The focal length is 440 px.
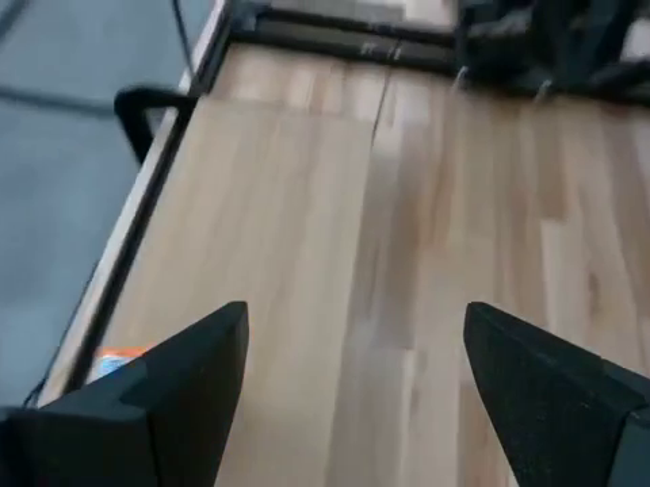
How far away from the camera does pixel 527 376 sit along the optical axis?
0.08m

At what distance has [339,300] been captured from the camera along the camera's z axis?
38.7 centimetres

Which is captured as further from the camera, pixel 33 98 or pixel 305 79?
pixel 33 98

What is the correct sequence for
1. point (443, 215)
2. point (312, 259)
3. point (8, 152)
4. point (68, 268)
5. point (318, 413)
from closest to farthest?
point (318, 413) < point (312, 259) < point (443, 215) < point (68, 268) < point (8, 152)

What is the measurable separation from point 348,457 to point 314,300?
0.14 m

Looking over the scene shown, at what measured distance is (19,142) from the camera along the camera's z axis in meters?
1.55

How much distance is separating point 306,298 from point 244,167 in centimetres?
15.7

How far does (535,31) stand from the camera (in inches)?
20.66

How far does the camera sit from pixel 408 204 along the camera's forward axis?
0.50m

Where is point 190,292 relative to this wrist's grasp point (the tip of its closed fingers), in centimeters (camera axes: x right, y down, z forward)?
(-12.7, 2.3, 27.1)

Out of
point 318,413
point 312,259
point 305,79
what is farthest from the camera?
point 305,79

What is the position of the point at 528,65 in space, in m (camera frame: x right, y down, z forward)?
(0.263, -0.230, 0.565)

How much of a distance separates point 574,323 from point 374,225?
226mm

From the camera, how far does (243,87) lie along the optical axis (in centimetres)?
57.0

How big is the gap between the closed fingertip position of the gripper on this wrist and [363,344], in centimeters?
31.7

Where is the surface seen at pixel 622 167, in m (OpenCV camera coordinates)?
(0.370, -0.095, 0.544)

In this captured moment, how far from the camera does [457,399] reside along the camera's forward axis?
0.40m

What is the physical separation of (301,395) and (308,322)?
6.0 centimetres

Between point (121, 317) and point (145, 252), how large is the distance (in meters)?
0.06

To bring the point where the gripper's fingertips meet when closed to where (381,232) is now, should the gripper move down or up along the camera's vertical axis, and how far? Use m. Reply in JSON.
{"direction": "up", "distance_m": 0.032}

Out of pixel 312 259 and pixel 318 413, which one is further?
pixel 312 259

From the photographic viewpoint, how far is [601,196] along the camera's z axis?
0.52 m

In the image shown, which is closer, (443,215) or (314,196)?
(314,196)

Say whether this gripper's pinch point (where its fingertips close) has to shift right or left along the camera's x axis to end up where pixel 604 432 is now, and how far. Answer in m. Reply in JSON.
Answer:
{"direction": "right", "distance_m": 0.030}

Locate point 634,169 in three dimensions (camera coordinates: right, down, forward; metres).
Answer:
(0.384, -0.092, 0.542)

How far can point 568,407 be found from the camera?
0.227ft

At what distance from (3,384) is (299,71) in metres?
1.19
